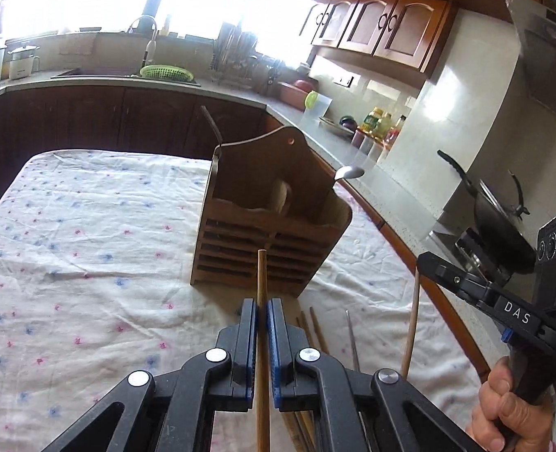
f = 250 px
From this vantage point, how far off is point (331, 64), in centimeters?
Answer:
161.8 centimeters
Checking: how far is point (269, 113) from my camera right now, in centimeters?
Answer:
109.6 centimeters
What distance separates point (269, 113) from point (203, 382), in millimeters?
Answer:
1176 millimeters
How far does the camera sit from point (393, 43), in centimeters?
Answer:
87.1 centimeters
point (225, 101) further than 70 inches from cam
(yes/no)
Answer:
No
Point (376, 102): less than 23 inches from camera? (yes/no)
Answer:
No
